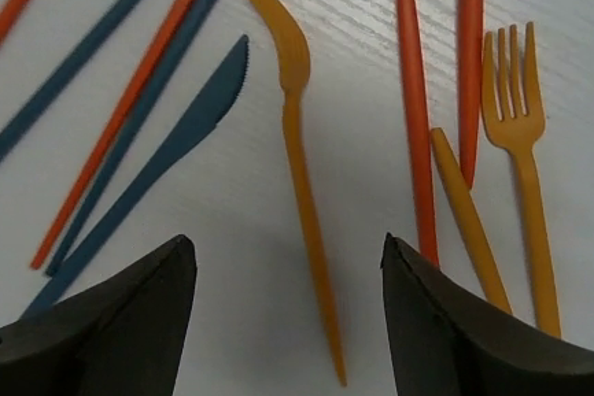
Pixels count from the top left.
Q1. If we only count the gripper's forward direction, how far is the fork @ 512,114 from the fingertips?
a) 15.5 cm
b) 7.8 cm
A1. b

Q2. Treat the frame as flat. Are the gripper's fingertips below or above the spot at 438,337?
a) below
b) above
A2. b

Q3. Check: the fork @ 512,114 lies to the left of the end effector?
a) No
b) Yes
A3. a

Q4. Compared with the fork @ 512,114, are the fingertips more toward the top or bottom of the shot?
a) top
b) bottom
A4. b

